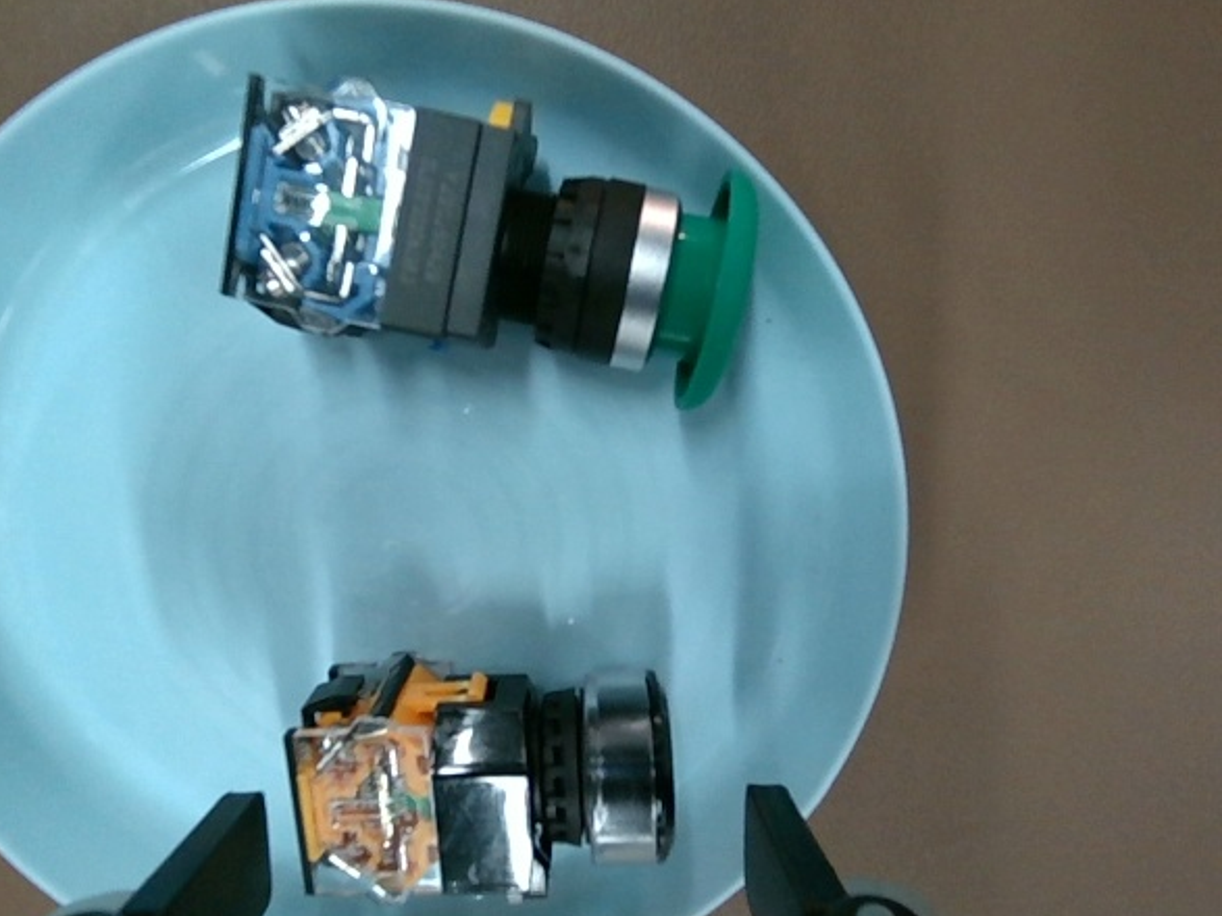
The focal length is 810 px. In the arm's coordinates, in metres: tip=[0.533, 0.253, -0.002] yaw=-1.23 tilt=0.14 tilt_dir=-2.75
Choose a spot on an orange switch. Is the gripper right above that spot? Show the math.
Orange switch: pixel (452, 796)
Going straight down, the gripper lands at: (512, 805)
Gap right in the picture ≈ -0.009 m
Gap up in the picture ≈ 0.017 m
Picture right, in the arm's axes = (cos(yaw), sin(yaw)) = (cos(-1.23), sin(-1.23)) = (0.334, -0.942)
Picture up, in the arm's axes = (-sin(yaw), cos(yaw)) = (0.942, 0.334)
Move = gap right · picture right + gap up · picture up = -0.009 · (0.334, -0.942) + 0.017 · (0.942, 0.334) = (0.013, 0.014) m
New position = tip + move = (0.533, 0.253) + (0.013, 0.014) = (0.546, 0.267) m
Distance to move = √(0.013² + 0.014²) = 0.019 m
Lined up (within 0.02 m)? 0.019 < 0.02, so yes
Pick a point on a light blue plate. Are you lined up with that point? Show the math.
Light blue plate: pixel (75, 533)
Going straight down, the gripper lands at: (512, 805)
Gap right in the picture ≈ -0.084 m
Gap up in the picture ≈ 0.057 m
Picture right, in the arm's axes = (cos(yaw), sin(yaw)) = (cos(-1.23), sin(-1.23)) = (0.334, -0.942)
Picture up, in the arm's axes = (-sin(yaw), cos(yaw)) = (0.942, 0.334)
Move = gap right · picture right + gap up · picture up = -0.084 · (0.334, -0.942) + 0.057 · (0.942, 0.334) = (0.026, 0.098) m
New position = tip + move = (0.533, 0.253) + (0.026, 0.098) = (0.559, 0.351) m
Distance to move = √(0.026² + 0.098²) = 0.101 m
Lined up (within 0.02 m)? 0.101 ≥ 0.02, so no
